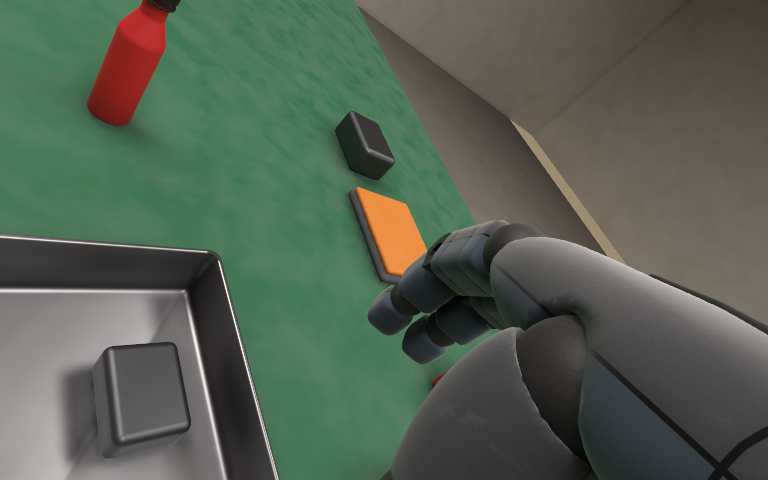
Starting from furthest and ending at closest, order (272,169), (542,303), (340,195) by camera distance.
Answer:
1. (340,195)
2. (272,169)
3. (542,303)

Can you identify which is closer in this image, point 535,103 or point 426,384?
point 426,384

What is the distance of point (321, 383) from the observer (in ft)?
1.168

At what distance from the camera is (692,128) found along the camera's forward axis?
612.7 centimetres

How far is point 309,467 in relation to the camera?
305 millimetres

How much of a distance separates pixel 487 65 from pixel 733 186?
3.600 m

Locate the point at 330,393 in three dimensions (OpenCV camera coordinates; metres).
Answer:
(-0.044, 0.125, 0.356)

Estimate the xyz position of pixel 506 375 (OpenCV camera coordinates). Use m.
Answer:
(0.019, 0.021, 0.068)

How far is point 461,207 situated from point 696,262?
641.7 centimetres

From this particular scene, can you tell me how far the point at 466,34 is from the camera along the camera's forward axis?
5.736 metres

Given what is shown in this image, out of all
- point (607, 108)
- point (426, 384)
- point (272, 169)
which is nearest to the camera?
point (426, 384)

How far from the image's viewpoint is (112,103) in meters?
0.357

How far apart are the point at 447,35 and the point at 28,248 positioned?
612.5 centimetres

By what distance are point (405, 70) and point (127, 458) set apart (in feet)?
15.912

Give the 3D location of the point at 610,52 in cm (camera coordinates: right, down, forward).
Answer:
(354.5, -293.4, 683.8)

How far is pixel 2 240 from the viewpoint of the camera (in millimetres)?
217

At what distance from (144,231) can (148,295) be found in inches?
2.33

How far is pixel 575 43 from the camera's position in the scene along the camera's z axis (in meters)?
6.459

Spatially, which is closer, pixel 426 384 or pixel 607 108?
pixel 426 384

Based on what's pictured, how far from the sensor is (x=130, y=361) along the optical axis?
0.240 m

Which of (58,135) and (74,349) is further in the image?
(58,135)

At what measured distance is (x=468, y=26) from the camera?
18.529 feet

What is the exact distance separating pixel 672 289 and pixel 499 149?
561.9 centimetres
